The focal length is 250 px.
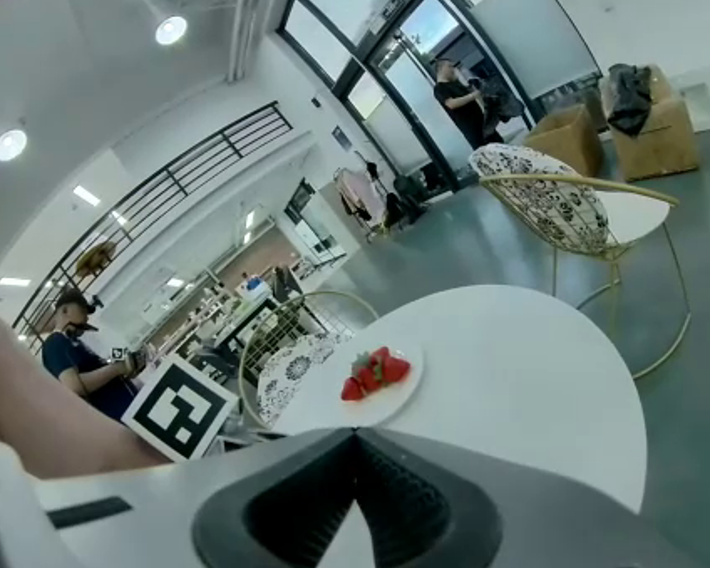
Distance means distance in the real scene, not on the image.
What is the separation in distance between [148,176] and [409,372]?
210.19 inches

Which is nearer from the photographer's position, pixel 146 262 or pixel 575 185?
pixel 575 185

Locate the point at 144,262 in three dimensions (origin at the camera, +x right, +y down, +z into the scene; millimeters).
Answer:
(-3530, -440, 3597)

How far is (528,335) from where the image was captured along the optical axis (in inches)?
8.93

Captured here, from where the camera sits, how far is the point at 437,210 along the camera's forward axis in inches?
150.23

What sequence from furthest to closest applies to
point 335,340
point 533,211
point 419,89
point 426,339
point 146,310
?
point 146,310
point 419,89
point 335,340
point 533,211
point 426,339

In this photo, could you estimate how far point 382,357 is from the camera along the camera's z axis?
0.320 meters

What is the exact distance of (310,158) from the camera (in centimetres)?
509.2

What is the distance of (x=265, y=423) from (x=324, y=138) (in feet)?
16.792

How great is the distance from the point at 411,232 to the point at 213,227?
139.84 inches

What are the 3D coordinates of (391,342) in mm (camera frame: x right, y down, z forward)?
(56, 91, 385)

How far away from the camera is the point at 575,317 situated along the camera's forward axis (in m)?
0.201

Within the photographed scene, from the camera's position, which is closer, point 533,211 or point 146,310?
point 533,211

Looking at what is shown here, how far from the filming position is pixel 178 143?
12.572 feet

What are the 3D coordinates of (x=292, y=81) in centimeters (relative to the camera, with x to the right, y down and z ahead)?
(-116.5, -379.3, 406.0)

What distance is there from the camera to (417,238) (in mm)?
3399

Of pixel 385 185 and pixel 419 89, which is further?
pixel 385 185

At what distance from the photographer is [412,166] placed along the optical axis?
4.229 m

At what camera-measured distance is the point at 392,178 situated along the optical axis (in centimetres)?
443.3

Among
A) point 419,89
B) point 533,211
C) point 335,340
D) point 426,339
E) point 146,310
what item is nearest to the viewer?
point 426,339

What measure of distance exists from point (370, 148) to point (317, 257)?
7.937 feet

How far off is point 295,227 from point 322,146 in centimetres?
174.1

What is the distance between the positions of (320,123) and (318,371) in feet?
16.772
